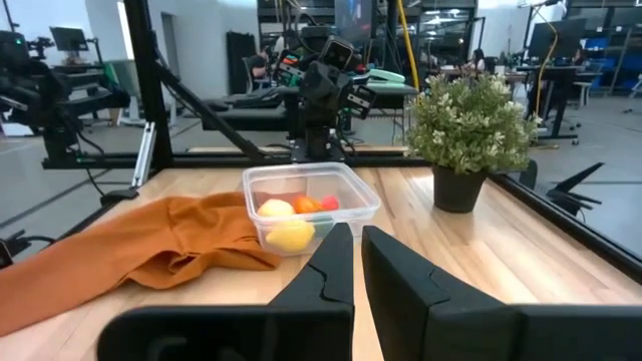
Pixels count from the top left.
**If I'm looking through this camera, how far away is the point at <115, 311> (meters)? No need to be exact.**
0.33 m

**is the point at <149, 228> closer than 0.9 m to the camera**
yes

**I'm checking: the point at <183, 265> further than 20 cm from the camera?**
yes

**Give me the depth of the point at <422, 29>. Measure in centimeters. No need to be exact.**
464 cm

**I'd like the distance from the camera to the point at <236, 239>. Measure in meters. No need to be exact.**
0.43 m

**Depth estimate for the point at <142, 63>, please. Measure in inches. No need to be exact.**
26 in

